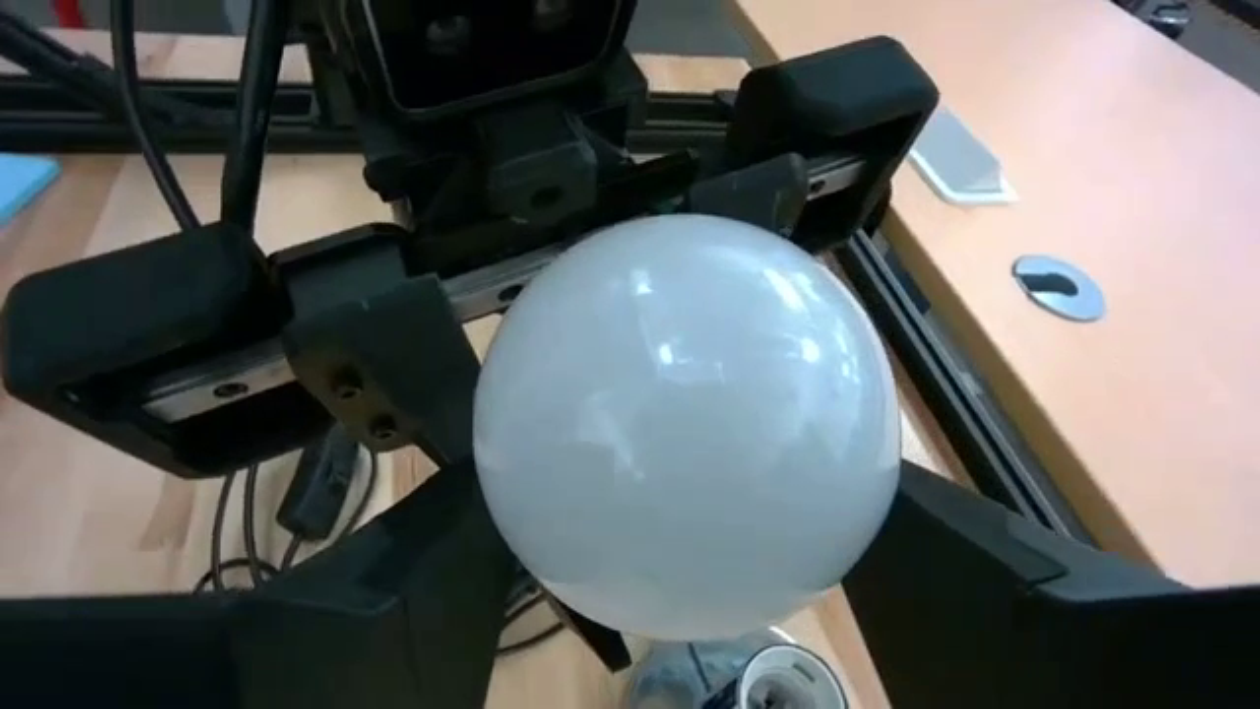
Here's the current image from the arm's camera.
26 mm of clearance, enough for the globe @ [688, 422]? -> no
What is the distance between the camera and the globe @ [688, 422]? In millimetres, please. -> It's roughly 71 mm from the lens.
